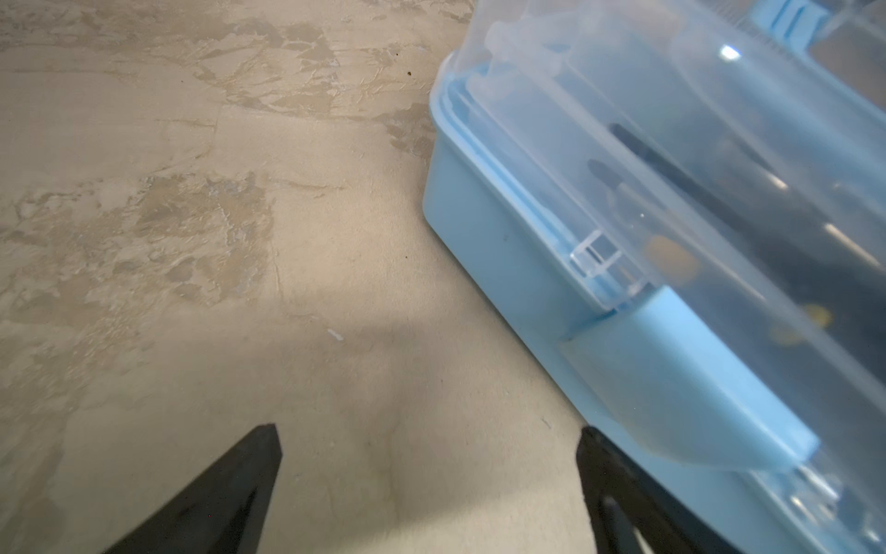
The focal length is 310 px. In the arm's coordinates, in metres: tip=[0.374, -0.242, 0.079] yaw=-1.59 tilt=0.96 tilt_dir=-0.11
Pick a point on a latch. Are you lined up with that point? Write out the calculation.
Latch: at (686, 383)
Where the gripper would land, going straight down: (406, 445)
Offset right in the image ≈ 0.075 m
Offset up in the image ≈ 0.014 m
Image right, in the arm's axes = (cos(yaw), sin(yaw)) = (cos(-1.59), sin(-1.59)) = (-0.019, -1.000)
Image up, in the arm's axes = (-sin(yaw), cos(yaw)) = (1.000, -0.019)
Move = offset right × image right + offset up × image up = 0.075 × (-0.019, -1.000) + 0.014 × (1.000, -0.019) = (0.013, -0.075) m
New position = tip + move = (0.374, -0.242) + (0.013, -0.075) = (0.387, -0.317) m
Length of the move = √(0.013² + (-0.075)²) = 0.076 m
Lined up (within 0.02 m)? 0.076 ≥ 0.02, so no
